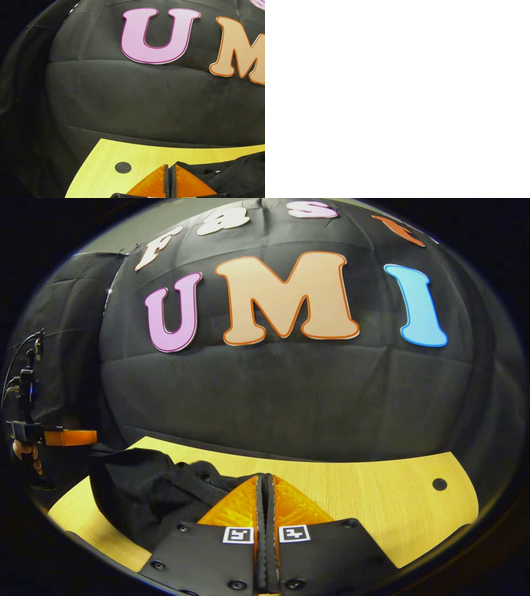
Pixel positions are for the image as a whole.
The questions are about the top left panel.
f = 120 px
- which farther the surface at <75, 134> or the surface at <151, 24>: the surface at <75, 134>
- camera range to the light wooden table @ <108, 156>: 37 centimetres
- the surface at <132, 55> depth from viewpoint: 42 centimetres
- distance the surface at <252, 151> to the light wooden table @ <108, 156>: 60 centimetres
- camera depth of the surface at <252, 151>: 27 centimetres
